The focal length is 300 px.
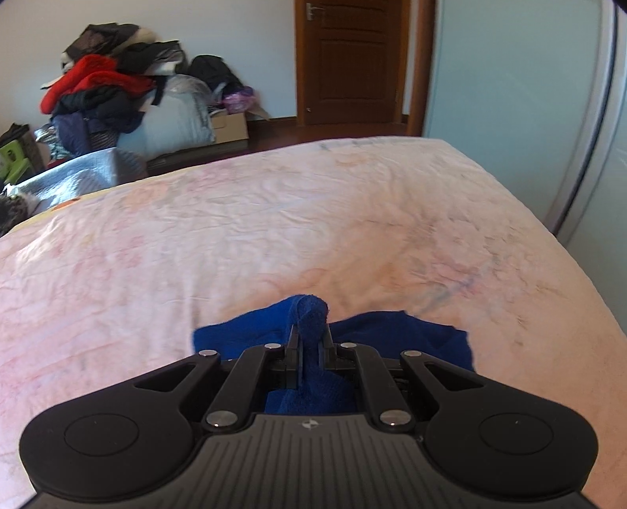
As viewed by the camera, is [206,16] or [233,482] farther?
[206,16]

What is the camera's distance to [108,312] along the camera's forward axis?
284 mm

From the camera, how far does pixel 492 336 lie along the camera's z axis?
25.9 cm

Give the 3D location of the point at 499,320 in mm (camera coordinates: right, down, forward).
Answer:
(203, 71, 272)

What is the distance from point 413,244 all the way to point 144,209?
1.358ft

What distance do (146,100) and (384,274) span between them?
1701 mm

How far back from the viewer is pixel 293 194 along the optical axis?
44.0 cm

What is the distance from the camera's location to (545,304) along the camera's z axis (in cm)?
28.0

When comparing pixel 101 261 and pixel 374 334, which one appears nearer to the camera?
pixel 374 334

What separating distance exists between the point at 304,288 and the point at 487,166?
909 mm

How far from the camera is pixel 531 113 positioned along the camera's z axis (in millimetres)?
606

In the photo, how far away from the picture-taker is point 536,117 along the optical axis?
0.593 meters

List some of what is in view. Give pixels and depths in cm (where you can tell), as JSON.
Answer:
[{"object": "pale wardrobe", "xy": [550, 96]}, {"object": "pink bedsheet", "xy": [273, 218], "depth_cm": 39.9}, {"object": "brown door", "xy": [348, 56], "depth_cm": 187.0}, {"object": "small blue knit garment", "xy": [411, 338], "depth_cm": 23.8}]

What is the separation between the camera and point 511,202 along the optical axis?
427 millimetres

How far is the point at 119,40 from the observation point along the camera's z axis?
1.067 meters

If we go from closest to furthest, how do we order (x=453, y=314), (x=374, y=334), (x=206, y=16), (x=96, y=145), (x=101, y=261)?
(x=374, y=334) < (x=453, y=314) < (x=101, y=261) < (x=96, y=145) < (x=206, y=16)

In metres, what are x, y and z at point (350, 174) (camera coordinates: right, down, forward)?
(0.062, -0.132, 0.477)

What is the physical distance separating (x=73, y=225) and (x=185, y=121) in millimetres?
1305
